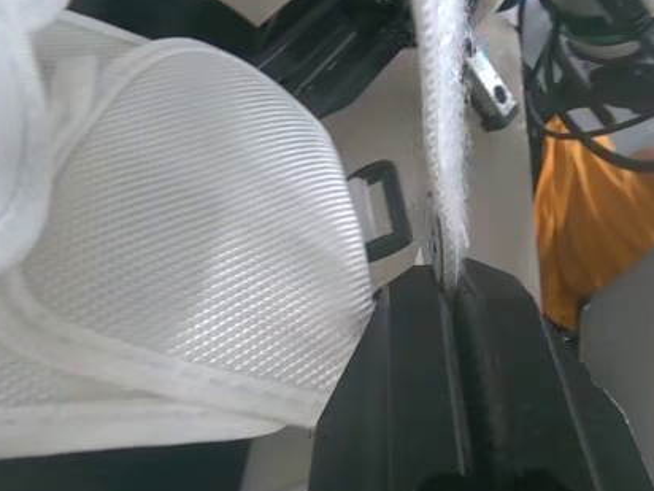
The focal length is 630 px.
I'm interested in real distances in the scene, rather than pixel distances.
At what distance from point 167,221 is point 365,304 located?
0.128 ft

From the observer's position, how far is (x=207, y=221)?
10.3 centimetres

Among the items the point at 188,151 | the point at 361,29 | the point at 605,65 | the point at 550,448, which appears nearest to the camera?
the point at 550,448

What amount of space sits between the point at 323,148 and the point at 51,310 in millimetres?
67

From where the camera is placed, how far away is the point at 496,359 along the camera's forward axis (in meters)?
0.065

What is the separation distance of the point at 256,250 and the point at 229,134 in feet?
0.079

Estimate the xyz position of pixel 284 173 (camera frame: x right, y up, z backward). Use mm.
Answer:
(-8, 14, -121)

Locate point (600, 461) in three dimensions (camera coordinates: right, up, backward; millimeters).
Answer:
(26, -20, -56)

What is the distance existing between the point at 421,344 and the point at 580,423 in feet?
0.062

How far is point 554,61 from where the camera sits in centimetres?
36.8

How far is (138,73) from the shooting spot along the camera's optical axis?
0.111m

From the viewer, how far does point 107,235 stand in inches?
3.73

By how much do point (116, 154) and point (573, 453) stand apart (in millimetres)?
79

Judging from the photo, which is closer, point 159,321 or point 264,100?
point 159,321

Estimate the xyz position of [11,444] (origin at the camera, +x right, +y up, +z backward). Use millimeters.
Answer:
(-42, -26, -87)

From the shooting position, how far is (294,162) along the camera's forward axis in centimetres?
12.5

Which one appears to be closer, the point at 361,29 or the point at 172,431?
the point at 172,431

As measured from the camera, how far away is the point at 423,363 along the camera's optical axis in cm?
6.6

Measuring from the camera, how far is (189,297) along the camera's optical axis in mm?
95

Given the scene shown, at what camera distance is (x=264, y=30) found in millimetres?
180

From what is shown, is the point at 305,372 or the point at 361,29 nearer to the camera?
the point at 305,372

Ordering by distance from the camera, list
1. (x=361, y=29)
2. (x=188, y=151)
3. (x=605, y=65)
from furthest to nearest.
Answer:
(x=605, y=65) → (x=361, y=29) → (x=188, y=151)
